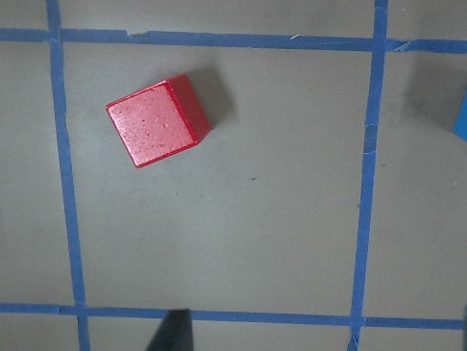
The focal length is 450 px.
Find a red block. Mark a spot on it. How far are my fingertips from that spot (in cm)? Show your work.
Where the fingertips would meet: at (325, 316), depth ~ 16.0 cm
Red block: at (159, 121), depth ~ 30.4 cm
Forward = object depth - fingertip depth = 30.4 - 16.0 = 14.4 cm
Right of the fingertips ~ -10.2 cm
Down from the fingertips ~ -8.1 cm
Distance = sqrt(forward**2 + right**2 + down**2) = sqrt(14.4**2 + (-10.2)**2 + (-8.1)**2) = 19.4 cm
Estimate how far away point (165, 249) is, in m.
0.381
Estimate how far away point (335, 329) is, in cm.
39.9
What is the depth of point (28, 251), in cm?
38.2
